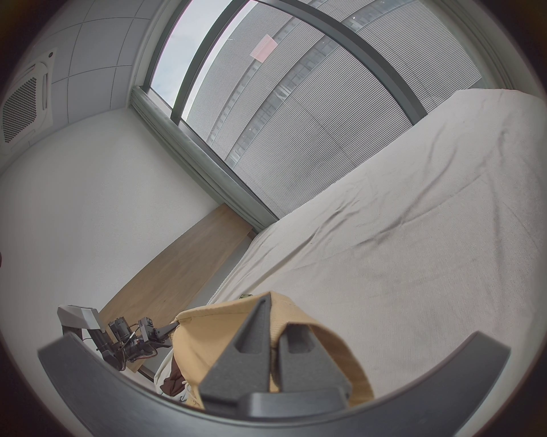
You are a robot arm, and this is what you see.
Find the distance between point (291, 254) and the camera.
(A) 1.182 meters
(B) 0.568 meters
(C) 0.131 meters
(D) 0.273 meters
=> B
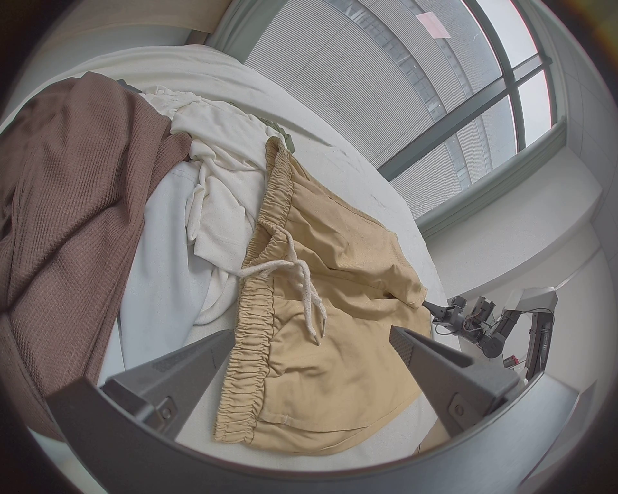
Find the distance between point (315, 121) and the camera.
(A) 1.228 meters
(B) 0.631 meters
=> B
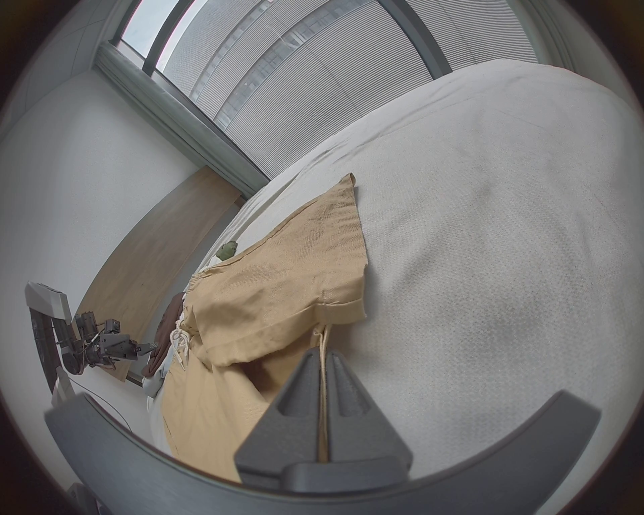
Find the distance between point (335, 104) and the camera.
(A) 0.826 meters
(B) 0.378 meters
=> A
